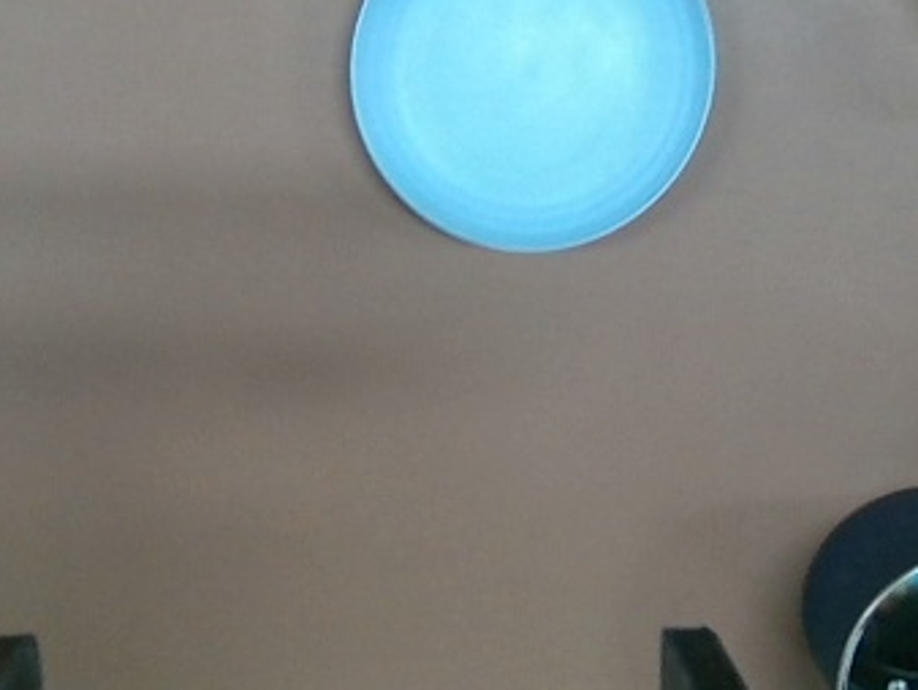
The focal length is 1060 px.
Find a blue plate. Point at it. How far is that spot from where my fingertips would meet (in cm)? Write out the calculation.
Where the fingertips would meet: pixel (355, 645), depth ≈ 16.4 cm
Blue plate: pixel (536, 33), depth ≈ 59.7 cm
Forward = object depth - fingertip depth = 59.7 - 16.4 = 43.3 cm
Right of the fingertips ≈ 7.4 cm
Down from the fingertips ≈ -18.9 cm
Total distance = √(forward² + right² + down²) = √(43.3² + 7.4² + (-18.9)²) = 47.8 cm
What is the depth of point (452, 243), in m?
0.625
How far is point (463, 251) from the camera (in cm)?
62.6
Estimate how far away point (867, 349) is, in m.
0.626
